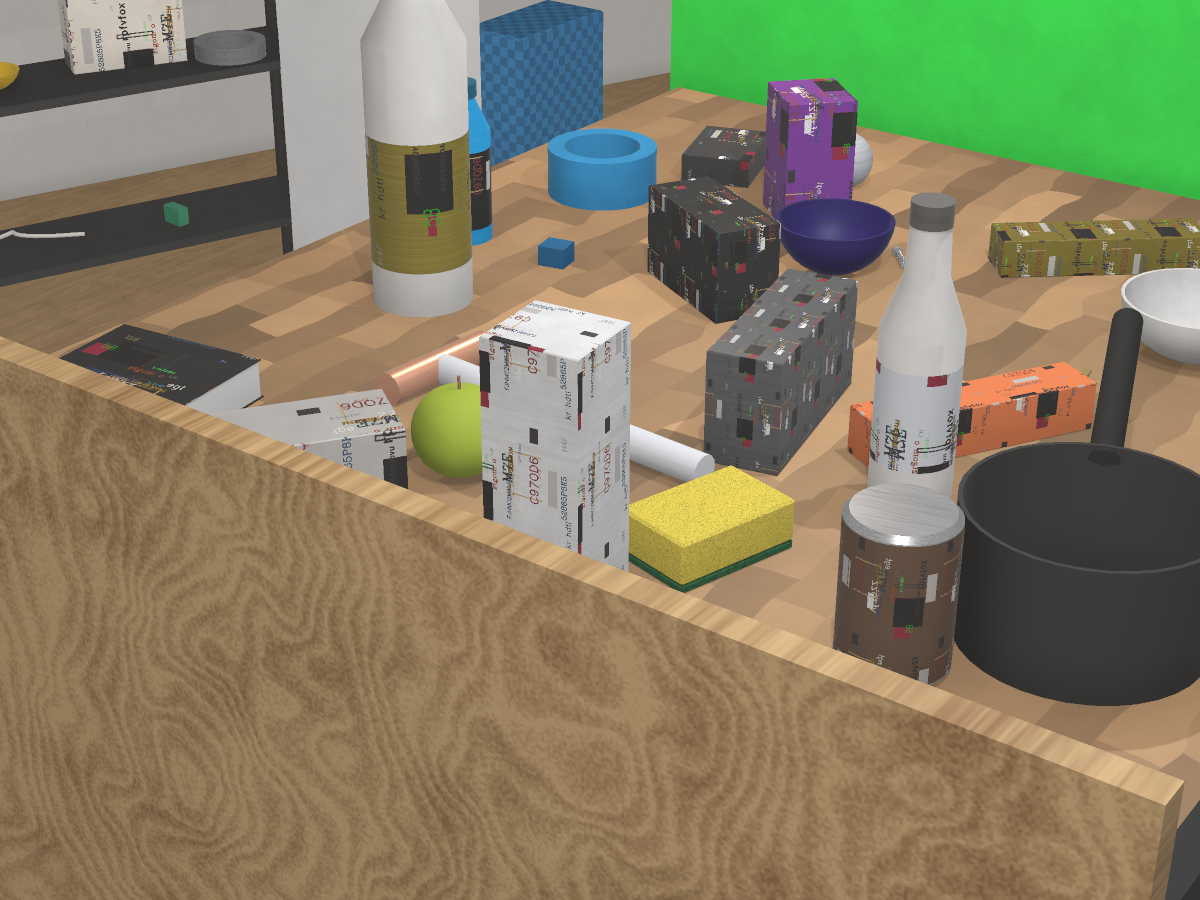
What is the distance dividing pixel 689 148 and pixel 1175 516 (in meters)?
0.87

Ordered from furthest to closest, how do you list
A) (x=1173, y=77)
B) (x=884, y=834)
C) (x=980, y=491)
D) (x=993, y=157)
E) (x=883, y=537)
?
(x=993, y=157) > (x=1173, y=77) > (x=980, y=491) > (x=883, y=537) > (x=884, y=834)

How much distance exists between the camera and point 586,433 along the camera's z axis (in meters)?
1.20

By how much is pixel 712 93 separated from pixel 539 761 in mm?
1424

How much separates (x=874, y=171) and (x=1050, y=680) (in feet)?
3.15

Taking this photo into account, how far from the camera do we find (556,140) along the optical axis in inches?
79.58

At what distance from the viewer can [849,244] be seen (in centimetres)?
178.9

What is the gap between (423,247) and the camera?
1718mm

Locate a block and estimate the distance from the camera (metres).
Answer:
(556,253), 1.841 metres

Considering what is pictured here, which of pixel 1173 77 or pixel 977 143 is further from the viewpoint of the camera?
pixel 977 143

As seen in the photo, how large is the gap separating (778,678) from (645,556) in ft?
1.52

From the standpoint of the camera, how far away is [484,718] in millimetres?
1034

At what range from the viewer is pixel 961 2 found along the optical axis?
82.20 inches

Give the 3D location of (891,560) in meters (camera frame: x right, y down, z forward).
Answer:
(0.172, 0.065, 1.194)

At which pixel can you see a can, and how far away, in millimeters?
(899,579), 1198 millimeters

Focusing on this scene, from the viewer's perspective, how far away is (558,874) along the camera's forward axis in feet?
3.43

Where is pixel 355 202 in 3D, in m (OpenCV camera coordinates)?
(-0.358, -0.362, 2.954)

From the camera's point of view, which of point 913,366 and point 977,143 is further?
point 977,143

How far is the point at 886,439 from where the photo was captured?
55.39 inches
